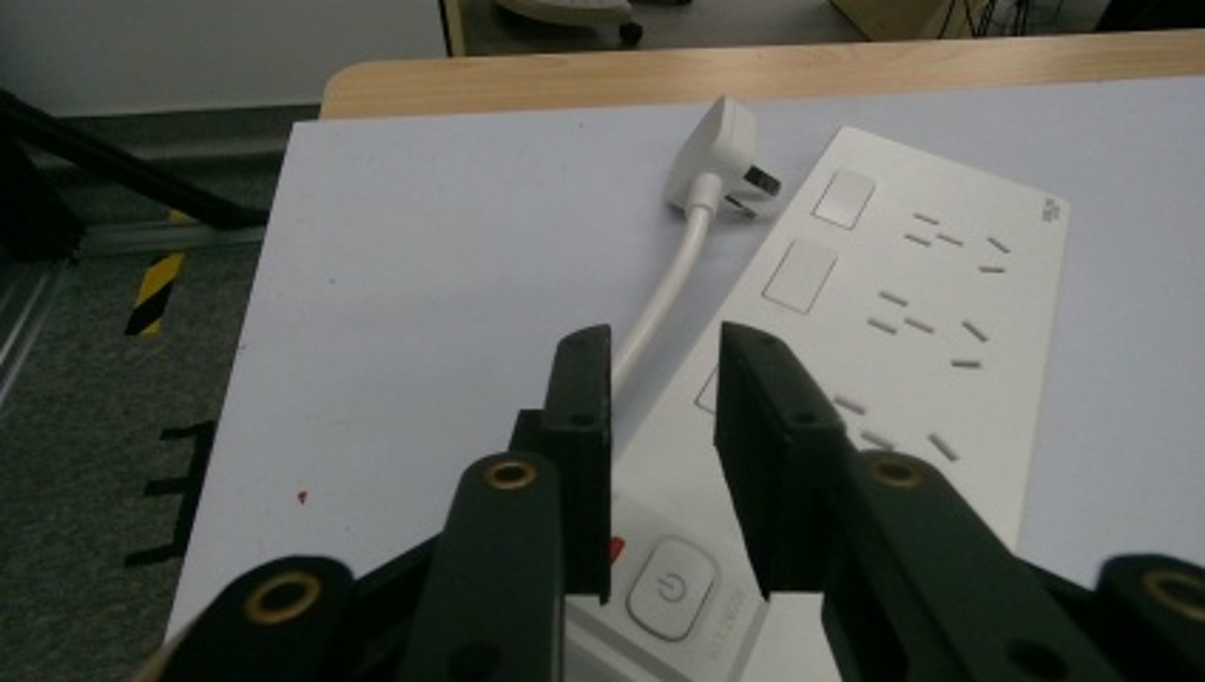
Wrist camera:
The distance from the camera to the round power button at (672, 592) is 12 centimeters.
The estimated distance from the round power button at (672, 592) to the white plug at (723, 160) is 15 centimeters.
The distance from the camera to the white plug at (723, 160) is 21 centimeters.
